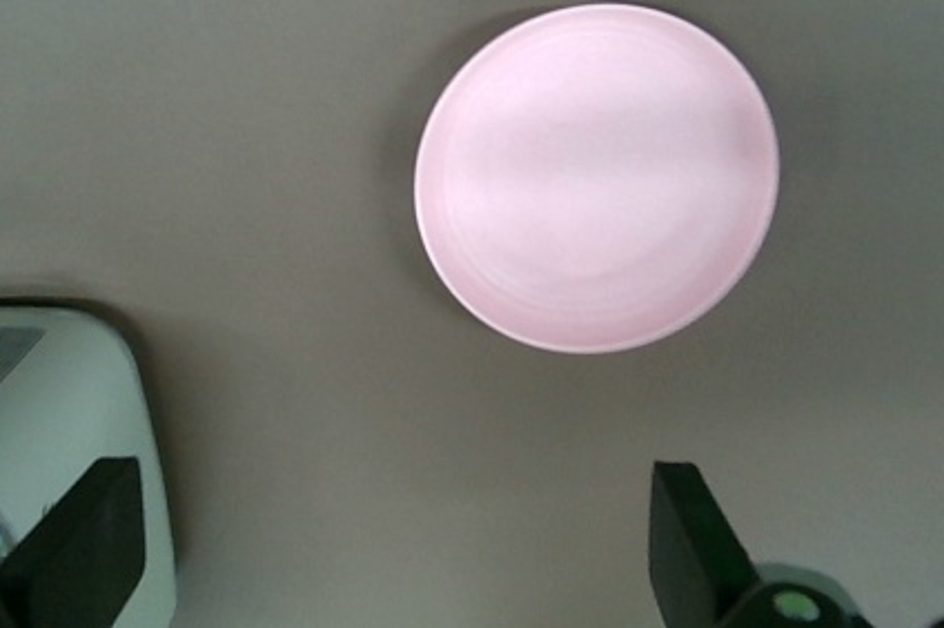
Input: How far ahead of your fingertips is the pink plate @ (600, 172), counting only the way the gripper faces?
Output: It's 0.335 m.
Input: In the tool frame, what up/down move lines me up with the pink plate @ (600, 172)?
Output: It's 0.042 m up.
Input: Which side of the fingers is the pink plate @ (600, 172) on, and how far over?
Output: It comes to 0.095 m right.
